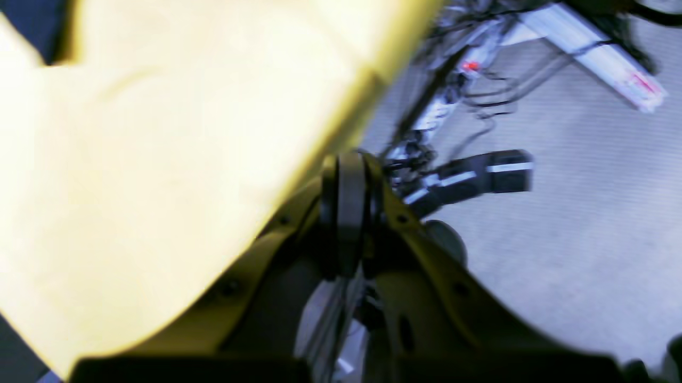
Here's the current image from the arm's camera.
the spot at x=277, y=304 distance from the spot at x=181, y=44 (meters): 0.149
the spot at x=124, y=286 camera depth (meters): 0.260
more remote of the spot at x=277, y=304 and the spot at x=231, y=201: spot at x=231, y=201
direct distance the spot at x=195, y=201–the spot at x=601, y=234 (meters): 1.018
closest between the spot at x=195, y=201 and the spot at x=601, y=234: spot at x=195, y=201
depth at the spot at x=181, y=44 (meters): 0.151
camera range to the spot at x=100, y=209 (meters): 0.223
